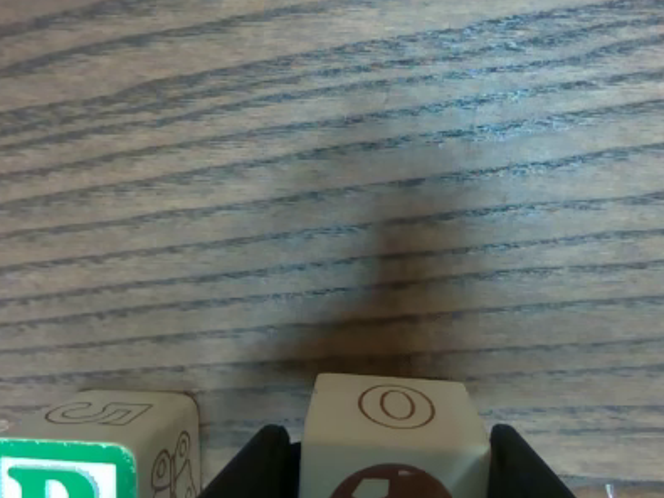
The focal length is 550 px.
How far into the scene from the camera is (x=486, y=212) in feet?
0.383

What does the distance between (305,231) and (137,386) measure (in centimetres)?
5.4

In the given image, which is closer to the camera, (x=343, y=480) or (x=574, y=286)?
(x=343, y=480)

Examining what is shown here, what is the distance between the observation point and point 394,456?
0.258ft

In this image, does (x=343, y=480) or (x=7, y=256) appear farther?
(x=7, y=256)

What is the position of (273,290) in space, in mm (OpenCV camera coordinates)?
(-13, 9, 124)

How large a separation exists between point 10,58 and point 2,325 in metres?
0.062

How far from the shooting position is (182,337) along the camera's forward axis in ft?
0.420

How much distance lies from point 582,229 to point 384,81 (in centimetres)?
5.3

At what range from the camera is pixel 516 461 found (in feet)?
0.246

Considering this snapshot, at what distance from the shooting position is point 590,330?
0.375ft

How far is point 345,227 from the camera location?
0.121 metres

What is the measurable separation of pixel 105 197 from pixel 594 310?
112mm

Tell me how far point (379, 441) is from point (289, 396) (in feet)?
0.158

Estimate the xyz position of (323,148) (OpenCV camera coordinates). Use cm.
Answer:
(-0.2, -2.2, 12.1)

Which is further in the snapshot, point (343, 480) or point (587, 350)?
point (587, 350)

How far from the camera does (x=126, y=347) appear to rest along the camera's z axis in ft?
0.427

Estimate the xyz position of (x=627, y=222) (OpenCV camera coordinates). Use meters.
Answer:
(0.063, -0.006, 0.112)

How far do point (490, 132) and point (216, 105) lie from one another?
0.199ft

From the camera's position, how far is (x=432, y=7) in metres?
0.117

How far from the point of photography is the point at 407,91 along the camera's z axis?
0.118 metres
